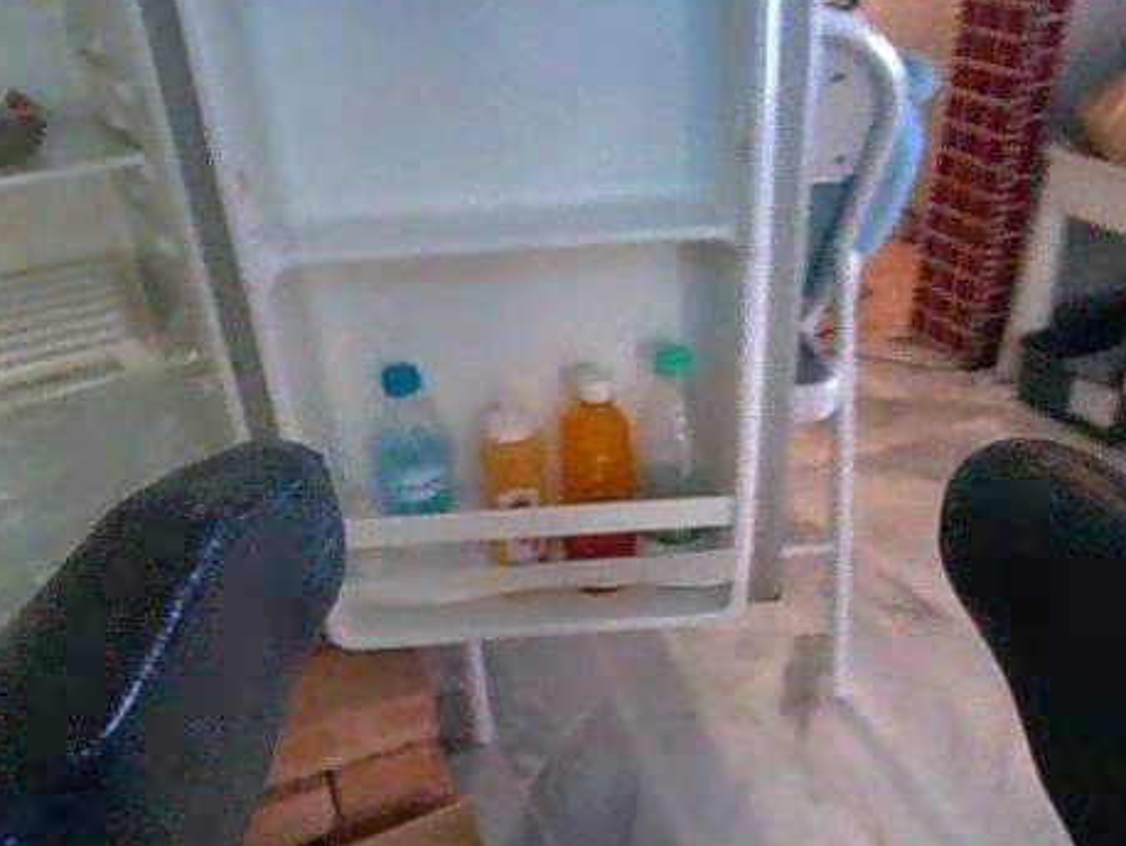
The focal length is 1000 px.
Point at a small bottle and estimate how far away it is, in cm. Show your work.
Pixel: (411, 451)
Edge pixels: (403, 362), (416, 511)
Apparent size = sqrt((416 - 403)**2 + (511 - 362)**2) = 150 px
True size ~ 11.9 cm
Depth = focal length * true size / apparent size = 1000 * 11.9 / 150 = 79.3 cm
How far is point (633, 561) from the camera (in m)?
0.81
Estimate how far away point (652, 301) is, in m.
0.74
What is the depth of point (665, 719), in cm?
112.5
